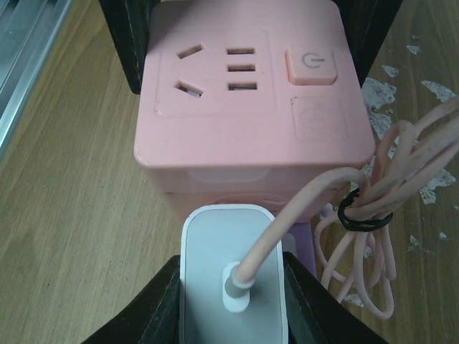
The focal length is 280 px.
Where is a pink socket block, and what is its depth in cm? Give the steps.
Location: (252, 107)
Edges: (138, 113), (362, 97)
Span in pixels = sqrt((362 - 138)^2 + (113 - 97)^2) = 225 px
True span ≈ 5.7 cm
Distance = focal length * true span / span in pixels = 280 * 5.7 / 225 = 7.1 cm
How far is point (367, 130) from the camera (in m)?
0.068
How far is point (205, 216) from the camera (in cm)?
7.7
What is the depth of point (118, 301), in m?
0.138
